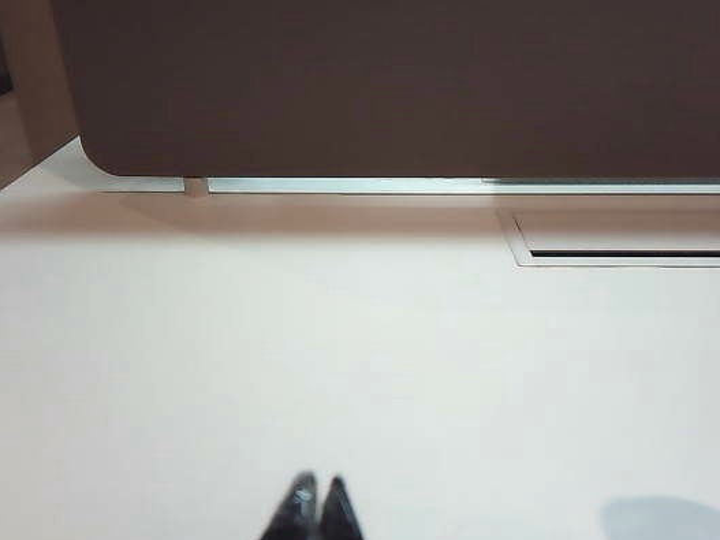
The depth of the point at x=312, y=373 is 38.0 cm.
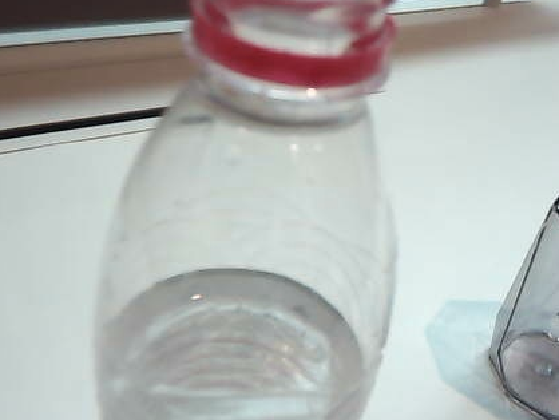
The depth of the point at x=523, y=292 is 28.6 cm.
